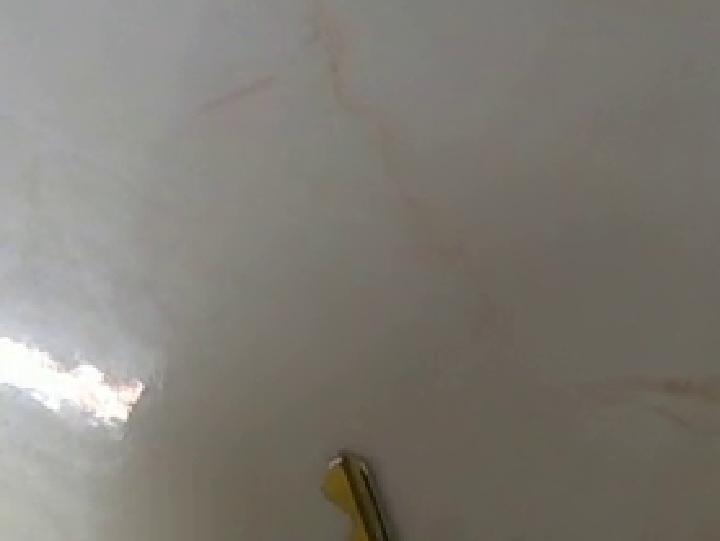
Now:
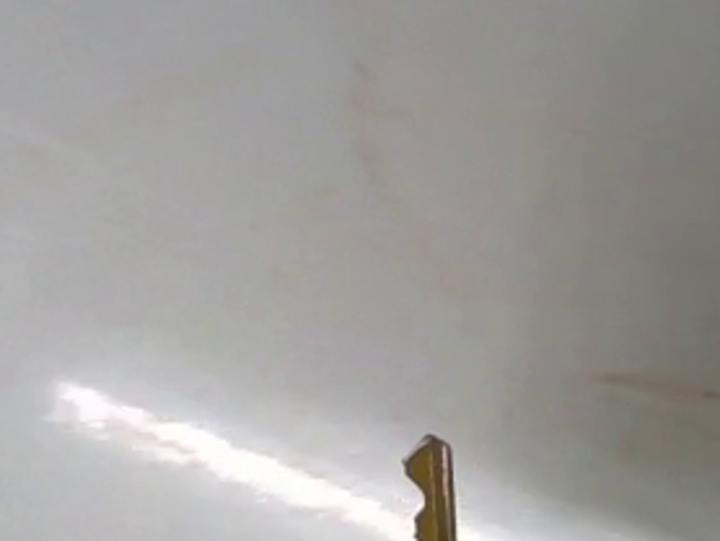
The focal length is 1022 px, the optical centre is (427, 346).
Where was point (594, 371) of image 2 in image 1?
[652, 373]
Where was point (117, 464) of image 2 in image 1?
out of view
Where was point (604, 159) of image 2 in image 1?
[700, 56]
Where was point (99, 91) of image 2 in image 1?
out of view
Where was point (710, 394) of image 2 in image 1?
out of view
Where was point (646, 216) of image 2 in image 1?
out of view
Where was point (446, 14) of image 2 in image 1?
out of view
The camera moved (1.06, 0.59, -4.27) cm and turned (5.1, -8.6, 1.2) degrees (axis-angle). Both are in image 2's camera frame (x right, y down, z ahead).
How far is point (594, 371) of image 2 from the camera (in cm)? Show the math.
Same point in image 1: (652, 373)
Lens distortion: small
Corrected for the turn = (652, 373) rotated by (-5.1, 8.6, -1.2) degrees = (823, 461)
Parallax in x = 823 - 594 = 229 px
Pixels from centre = 823 - 427 = 396 px
Depth = (focal length × move right - pixels from centre × move ahead) / parallax = (1022 × 1.06 - 396 × (-4.27)) / 229 = (1083.32 - (-1690.92)) / 229 = 2774.24 / 229 = 12.1 cm
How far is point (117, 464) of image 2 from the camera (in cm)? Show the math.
Same point in image 1: out of view, so can't triangulate
Depth by eye ≈ 14.1 cm
